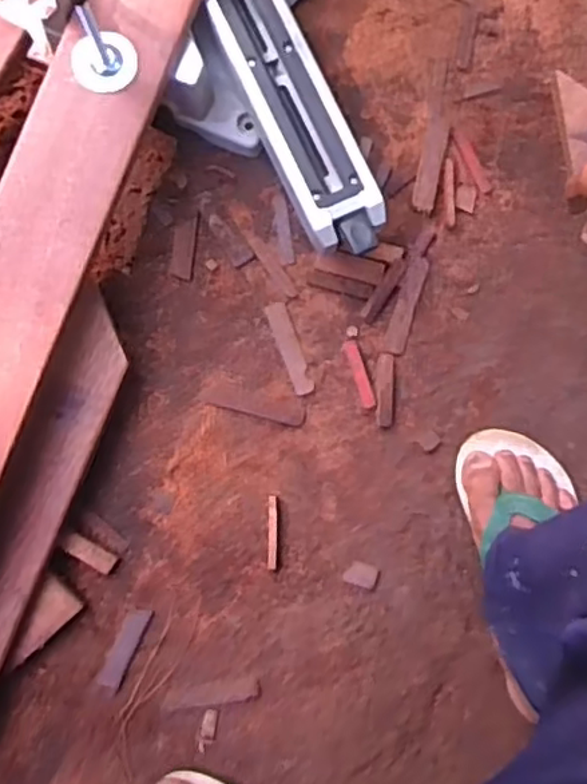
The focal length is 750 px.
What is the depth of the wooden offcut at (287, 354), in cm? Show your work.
Opposite edges: (273, 303), (306, 396)
Real span ≈ 9.3 cm
Apparent span = √((306 - 273)² + (396 - 303)²) = 99 px
Depth = focal length × real span / apparent span = 750 × 9.3 / 99 = 70.5 cm
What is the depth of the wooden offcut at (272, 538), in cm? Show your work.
Opposite edges: (273, 494), (273, 572)
Real span ≈ 7.1 cm
Apparent span = 572 - 494 = 78 px
Depth = focal length × real span / apparent span = 750 × 7.1 / 78 = 68.3 cm
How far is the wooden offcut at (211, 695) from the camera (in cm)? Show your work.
Opposite edges: (162, 704), (260, 687)
Real span ≈ 8.9 cm
Apparent span = √((260 - 162)² + (704 - 687)²) = 99 px
Depth = focal length × real span / apparent span = 750 × 8.9 / 99 = 67.4 cm
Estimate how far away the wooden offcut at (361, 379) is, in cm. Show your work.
Opposite edges: (349, 339), (371, 410)
Real span ≈ 7.0 cm
Apparent span = √((371 - 349)² + (410 - 339)²) = 74 px
Depth = focal length × real span / apparent span = 750 × 7.0 / 74 = 70.9 cm
